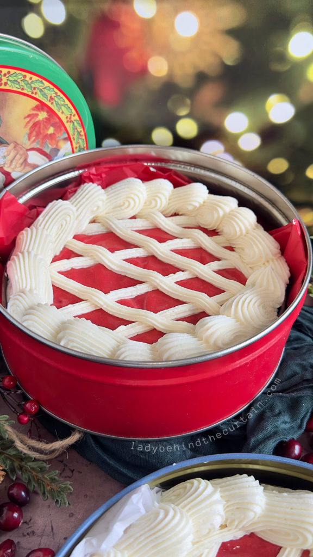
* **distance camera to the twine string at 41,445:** 0.461 m.
